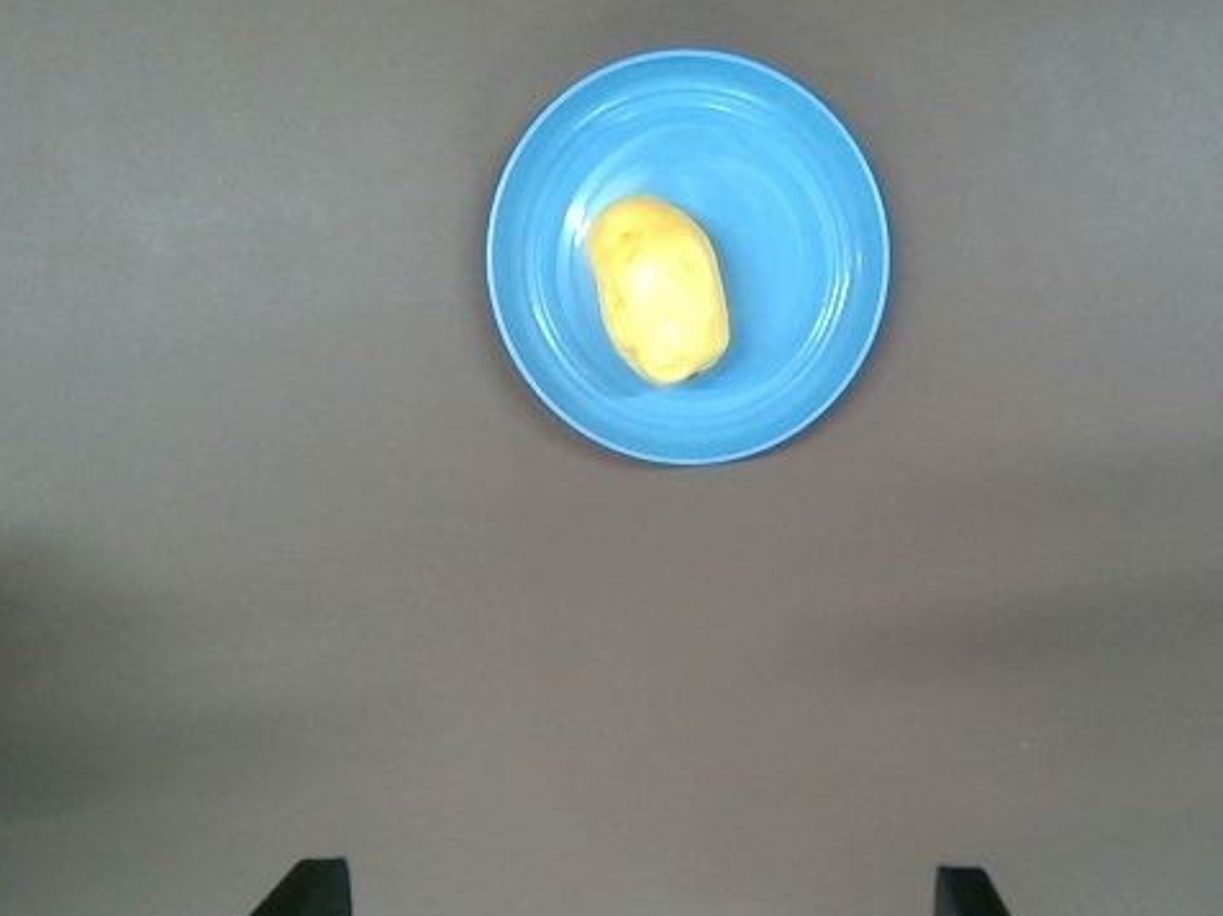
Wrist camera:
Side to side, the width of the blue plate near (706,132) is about 199 mm.
